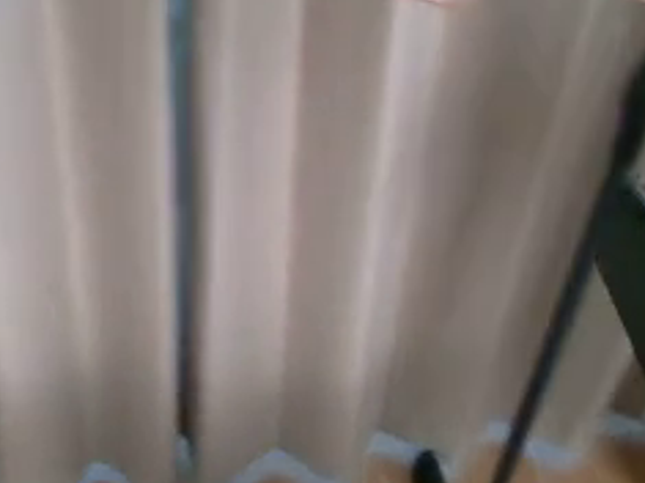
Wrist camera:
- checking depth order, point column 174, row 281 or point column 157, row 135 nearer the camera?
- Point column 157, row 135, by the look of it.
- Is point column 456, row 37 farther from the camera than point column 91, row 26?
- Yep
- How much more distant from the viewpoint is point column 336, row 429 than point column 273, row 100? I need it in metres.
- Roughly 0.344 meters.
